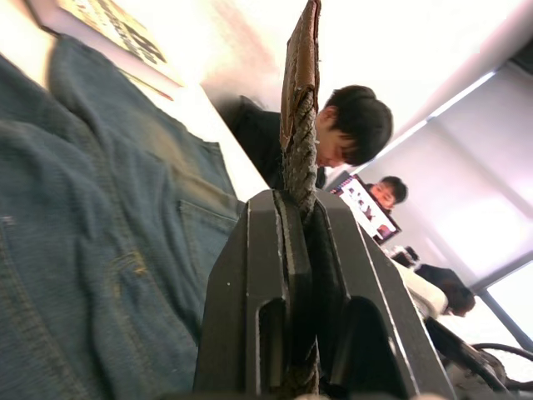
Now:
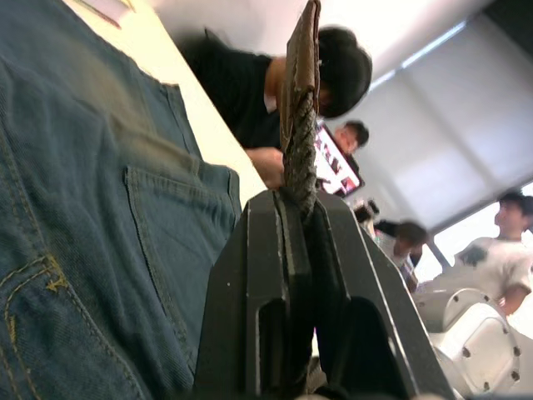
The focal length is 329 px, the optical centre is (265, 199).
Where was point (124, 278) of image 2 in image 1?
[181, 276]
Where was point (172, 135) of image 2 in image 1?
[215, 181]
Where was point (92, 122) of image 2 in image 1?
[159, 168]
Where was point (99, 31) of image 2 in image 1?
[159, 104]
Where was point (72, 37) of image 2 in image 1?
[143, 111]
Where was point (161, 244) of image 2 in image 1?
[206, 259]
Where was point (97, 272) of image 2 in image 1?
[163, 268]
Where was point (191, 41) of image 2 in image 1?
[230, 108]
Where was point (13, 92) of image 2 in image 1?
[113, 149]
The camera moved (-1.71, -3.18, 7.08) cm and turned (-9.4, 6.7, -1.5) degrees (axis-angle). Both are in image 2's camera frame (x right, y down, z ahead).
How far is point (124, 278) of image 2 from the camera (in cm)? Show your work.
Same point in image 1: (181, 276)
Lens distortion: small
Without the rotation = (181, 276) rotated by (9.4, -6.7, 1.5) degrees = (140, 220)
Parallax in y = 220 - 278 = -58 px
Pixels from centre = 220 - 199 = 21 px
Depth = (focal length * move down - pixels from centre * move ahead) / parallax = (329 * (-3.18) - 21 * 7.08) / (-58) = (-1046.22 - 148.68) / (-58) = -1194.9 / (-58) = 20.6 cm
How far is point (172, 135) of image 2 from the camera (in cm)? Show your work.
Same point in image 1: (215, 181)
Lens distortion: small
Without the rotation = (215, 181) rotated by (9.4, -6.7, 1.5) degrees = (174, 123)
Parallax in y = 123 - 135 = -12 px
Pixels from centre = 123 - 199 = -76 px
Depth = (focal length * move down - pixels from centre * move ahead) / parallax = (329 * (-3.18) - (-76) * 7.08) / (-12) = (-1046.22 - (-538.08)) / (-12) = -508.14 / (-12) = 42.3 cm
